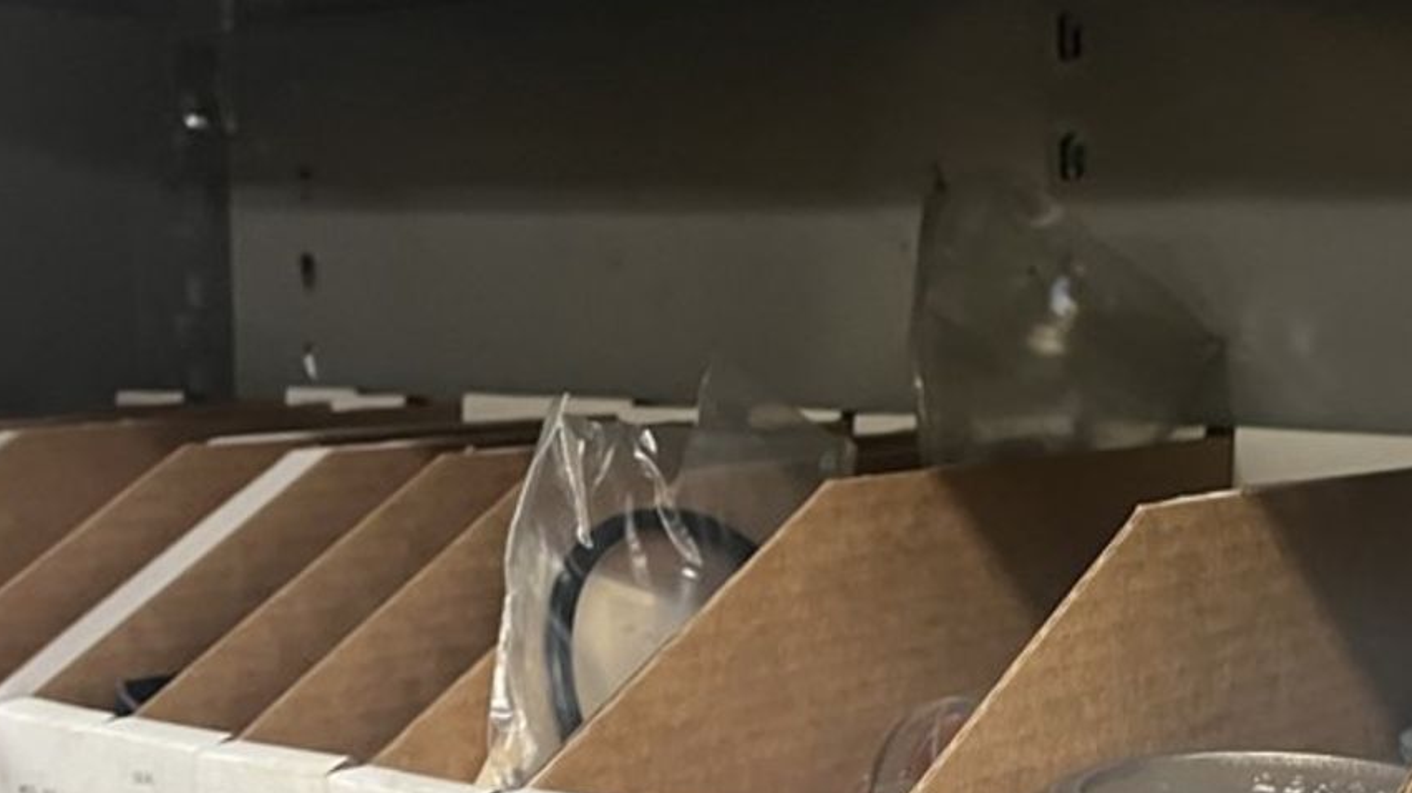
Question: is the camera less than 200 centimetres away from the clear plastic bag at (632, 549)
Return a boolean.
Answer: true

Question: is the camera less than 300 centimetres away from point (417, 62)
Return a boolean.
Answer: true

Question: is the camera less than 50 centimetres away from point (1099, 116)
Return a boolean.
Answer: false

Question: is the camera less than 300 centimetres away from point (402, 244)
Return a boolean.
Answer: true

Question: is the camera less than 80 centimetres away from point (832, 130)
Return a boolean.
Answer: false

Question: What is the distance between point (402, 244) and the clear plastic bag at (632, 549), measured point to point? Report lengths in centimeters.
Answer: about 50 centimetres

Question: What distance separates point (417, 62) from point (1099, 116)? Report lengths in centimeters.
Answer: about 40 centimetres

